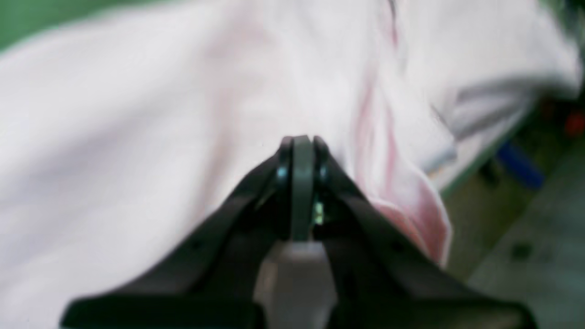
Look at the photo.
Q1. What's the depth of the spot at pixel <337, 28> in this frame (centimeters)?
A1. Roughly 15 centimeters.

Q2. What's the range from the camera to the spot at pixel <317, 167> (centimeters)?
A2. 10 centimeters.

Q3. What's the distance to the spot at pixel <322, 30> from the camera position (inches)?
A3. 6 inches.

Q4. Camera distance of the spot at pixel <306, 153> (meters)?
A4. Depth: 0.10 meters.

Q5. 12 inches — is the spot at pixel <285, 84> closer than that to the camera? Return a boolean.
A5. True

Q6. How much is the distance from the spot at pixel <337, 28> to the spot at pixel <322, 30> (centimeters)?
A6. About 1 centimeter.

